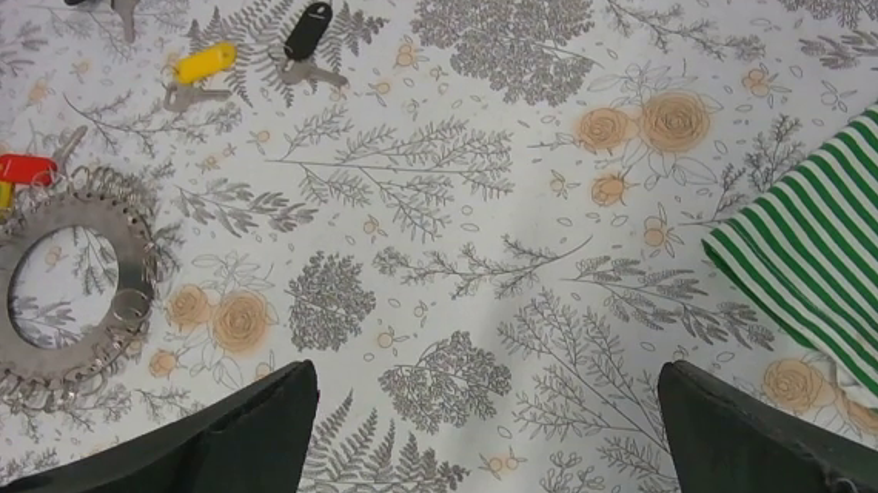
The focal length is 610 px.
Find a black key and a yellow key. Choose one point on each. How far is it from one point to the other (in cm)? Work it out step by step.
Black key: pixel (307, 34), depth ~ 41.3 cm
Yellow key: pixel (217, 57), depth ~ 42.5 cm
Gap in the image plane ~ 6.8 cm
Depth gap = 42.5 - 41.3 = 1.2 cm
Total distance = sqrt(gap in the image plane**2 + depth gap**2) = sqrt(6.8**2 + 1.2**2) = 6.9 cm
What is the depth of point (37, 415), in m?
0.39
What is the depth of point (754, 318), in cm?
31.4
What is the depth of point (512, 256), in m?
0.35
